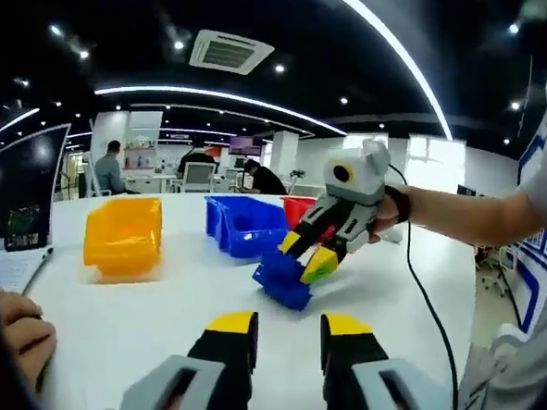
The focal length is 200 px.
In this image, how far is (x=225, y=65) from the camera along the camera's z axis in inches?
86.48

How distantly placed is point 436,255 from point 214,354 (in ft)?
1.904

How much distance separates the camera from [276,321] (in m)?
0.167

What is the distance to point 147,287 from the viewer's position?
183 mm

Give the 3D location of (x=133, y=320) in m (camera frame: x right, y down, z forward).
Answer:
(-0.137, 0.105, 0.126)

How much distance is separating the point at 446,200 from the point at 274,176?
2.558 m

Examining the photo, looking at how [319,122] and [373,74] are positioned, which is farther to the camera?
[319,122]

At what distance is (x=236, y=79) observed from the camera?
3092 millimetres

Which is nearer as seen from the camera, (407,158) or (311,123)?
(407,158)

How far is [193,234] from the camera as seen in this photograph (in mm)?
388

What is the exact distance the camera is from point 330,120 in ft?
15.102

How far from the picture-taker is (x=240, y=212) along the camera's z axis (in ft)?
1.440

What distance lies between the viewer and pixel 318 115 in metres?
4.533

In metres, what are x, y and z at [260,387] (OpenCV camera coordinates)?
(-0.011, 0.124, 0.090)

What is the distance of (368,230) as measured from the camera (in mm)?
214

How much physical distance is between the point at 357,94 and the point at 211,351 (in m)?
4.060

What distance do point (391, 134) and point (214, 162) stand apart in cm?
427.0

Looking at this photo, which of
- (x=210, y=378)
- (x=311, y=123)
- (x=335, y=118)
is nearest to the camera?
(x=210, y=378)

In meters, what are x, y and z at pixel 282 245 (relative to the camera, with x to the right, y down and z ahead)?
(0.011, 0.050, 0.238)

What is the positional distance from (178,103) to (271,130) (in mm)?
3030

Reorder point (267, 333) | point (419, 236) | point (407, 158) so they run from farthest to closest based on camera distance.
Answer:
point (407, 158) → point (419, 236) → point (267, 333)

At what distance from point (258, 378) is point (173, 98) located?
16.980ft

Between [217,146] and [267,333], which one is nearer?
[267,333]
